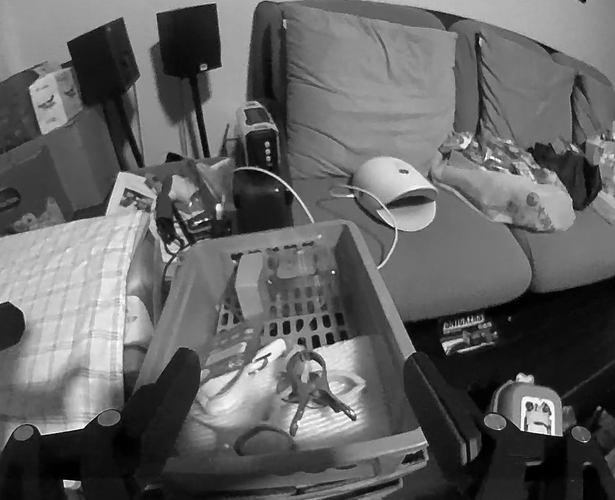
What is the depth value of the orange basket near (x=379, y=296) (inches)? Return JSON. {"result_in": 12}
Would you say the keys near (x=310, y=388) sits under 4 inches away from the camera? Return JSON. {"result": false}
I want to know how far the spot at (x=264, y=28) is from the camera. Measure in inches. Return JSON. {"result_in": 35}
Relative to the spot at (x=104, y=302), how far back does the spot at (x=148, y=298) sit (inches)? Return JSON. {"result_in": 2}
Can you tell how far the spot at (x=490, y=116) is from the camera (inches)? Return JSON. {"result_in": 37}
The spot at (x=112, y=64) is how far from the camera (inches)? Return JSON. {"result_in": 26}
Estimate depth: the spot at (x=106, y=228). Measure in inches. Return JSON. {"result_in": 17}
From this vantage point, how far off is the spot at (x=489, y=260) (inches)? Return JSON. {"result_in": 26}
